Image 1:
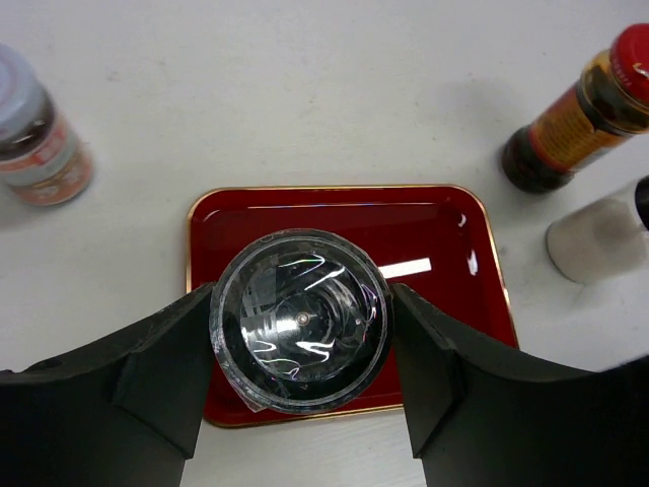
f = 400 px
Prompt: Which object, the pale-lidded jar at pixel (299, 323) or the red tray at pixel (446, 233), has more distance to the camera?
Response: the red tray

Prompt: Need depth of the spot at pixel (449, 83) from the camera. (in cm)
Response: ~39.4 cm

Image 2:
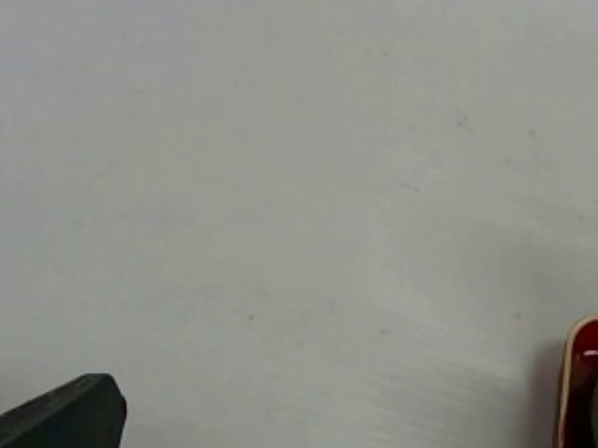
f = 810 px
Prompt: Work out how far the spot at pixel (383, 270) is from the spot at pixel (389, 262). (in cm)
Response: ~0.6 cm

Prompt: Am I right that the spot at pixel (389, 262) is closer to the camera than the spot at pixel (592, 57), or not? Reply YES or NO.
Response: YES

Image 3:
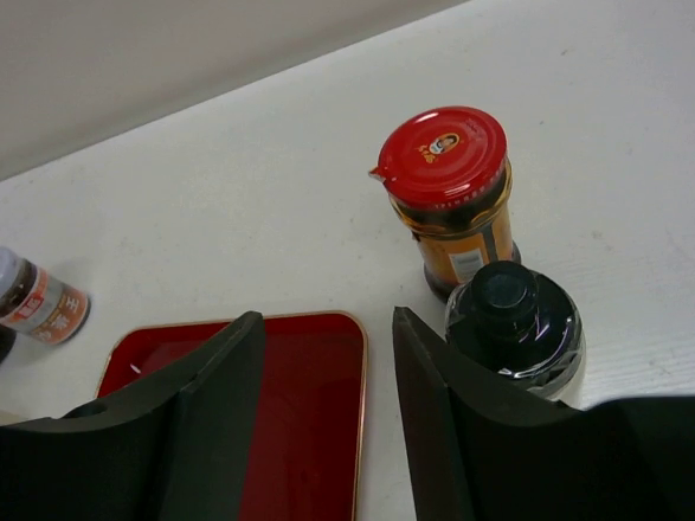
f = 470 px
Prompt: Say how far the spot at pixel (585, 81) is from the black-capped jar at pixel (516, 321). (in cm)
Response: ~32.1 cm

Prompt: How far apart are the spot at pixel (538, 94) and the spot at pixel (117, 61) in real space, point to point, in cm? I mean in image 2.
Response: ~23.8 cm

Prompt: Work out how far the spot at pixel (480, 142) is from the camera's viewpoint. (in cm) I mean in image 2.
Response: ~42.9 cm

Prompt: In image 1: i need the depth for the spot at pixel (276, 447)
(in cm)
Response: ~26.4 cm

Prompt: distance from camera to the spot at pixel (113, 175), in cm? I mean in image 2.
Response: ~34.6 cm

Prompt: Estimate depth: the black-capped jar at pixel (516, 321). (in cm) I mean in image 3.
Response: ~17.8 cm

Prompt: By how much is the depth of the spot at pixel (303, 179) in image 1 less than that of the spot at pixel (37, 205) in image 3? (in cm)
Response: 29.7 cm

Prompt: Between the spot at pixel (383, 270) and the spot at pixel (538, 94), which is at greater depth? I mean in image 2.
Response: the spot at pixel (538, 94)

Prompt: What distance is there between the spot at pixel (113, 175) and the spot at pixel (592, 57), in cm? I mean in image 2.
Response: ~32.9 cm

